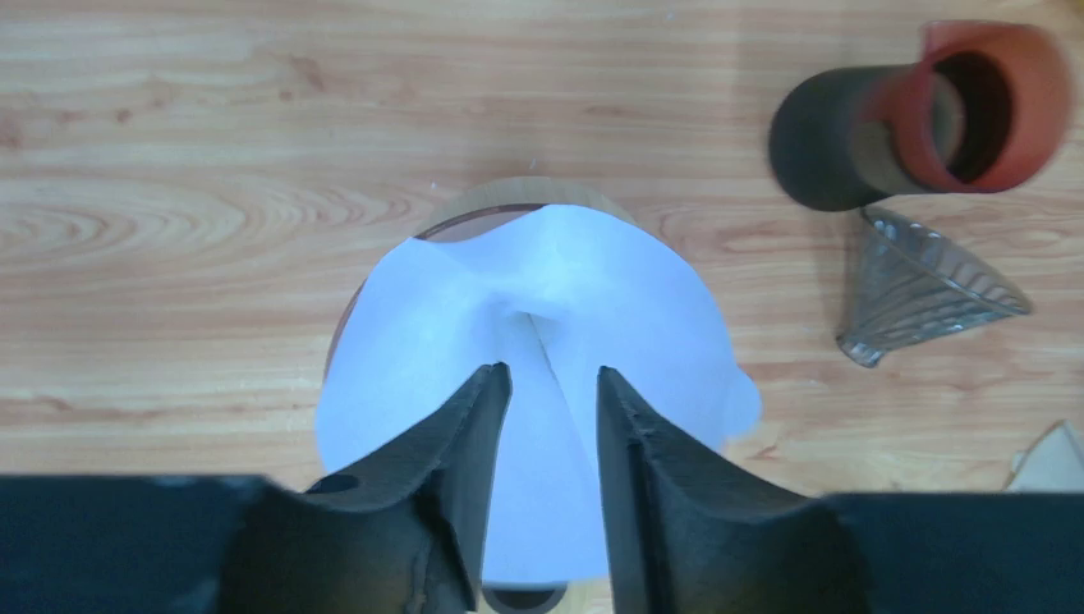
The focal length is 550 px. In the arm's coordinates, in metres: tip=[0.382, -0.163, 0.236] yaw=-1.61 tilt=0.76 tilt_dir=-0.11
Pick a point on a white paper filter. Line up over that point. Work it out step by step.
White paper filter: pixel (600, 282)
Spot straight below the gripper: (522, 294)
Error right in the image ≈ 0.014 m
Error up in the image ≈ 0.026 m
Image right, in the arm's axes = (cos(yaw), sin(yaw)) = (cos(-1.61), sin(-1.61)) = (-0.039, -0.999)
Image up, in the arm's axes = (-sin(yaw), cos(yaw)) = (0.999, -0.039)
Move = error right · image right + error up · image up = 0.014 · (-0.039, -0.999) + 0.026 · (0.999, -0.039) = (0.025, -0.015) m
Goal = tip + move = (0.382, -0.163) + (0.025, -0.015) = (0.407, -0.178) m
Length of the move = √(0.025² + (-0.015)²) = 0.029 m
Lined up before moving (within 0.02 m)? 0.029 ≥ 0.02, so no
